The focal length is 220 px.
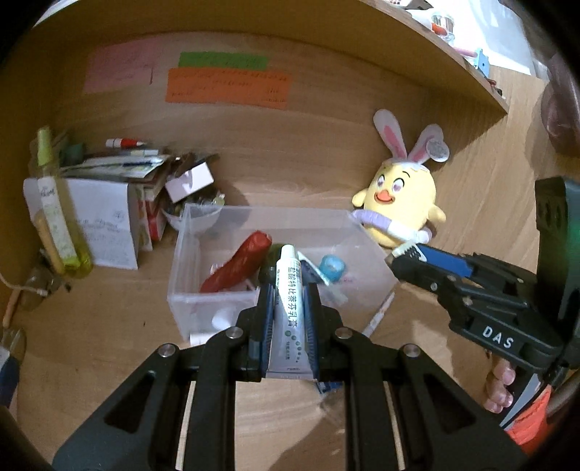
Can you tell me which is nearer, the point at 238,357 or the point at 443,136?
the point at 238,357

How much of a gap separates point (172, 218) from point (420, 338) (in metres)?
0.408

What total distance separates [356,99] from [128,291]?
498 mm

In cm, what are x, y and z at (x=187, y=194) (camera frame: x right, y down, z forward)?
(-15.6, -6.1, 31.0)

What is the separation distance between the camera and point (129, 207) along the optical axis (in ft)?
0.732

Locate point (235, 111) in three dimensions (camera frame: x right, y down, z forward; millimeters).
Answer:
(-92, -208, 329)

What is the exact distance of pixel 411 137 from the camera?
435 millimetres

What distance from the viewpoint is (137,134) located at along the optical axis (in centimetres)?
29.2

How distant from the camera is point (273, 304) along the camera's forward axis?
108 mm

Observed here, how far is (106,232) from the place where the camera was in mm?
228

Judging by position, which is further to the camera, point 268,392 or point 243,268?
point 243,268

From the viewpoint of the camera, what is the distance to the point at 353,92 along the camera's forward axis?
352mm

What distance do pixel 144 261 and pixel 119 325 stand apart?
0.386ft

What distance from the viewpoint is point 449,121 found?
1.097ft

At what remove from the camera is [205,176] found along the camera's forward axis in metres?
0.312

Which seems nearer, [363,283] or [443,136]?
[363,283]

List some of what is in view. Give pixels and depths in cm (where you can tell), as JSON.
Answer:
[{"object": "red foil packet", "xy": [237, 266], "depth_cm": 26.0}, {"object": "clear plastic bin", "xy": [214, 297]}, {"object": "yellow-green bottle", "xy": [60, 214]}, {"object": "white ointment tube", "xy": [288, 312], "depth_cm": 10.5}, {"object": "blue tape roll", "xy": [332, 268], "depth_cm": 32.3}]

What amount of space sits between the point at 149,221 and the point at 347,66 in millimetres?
432
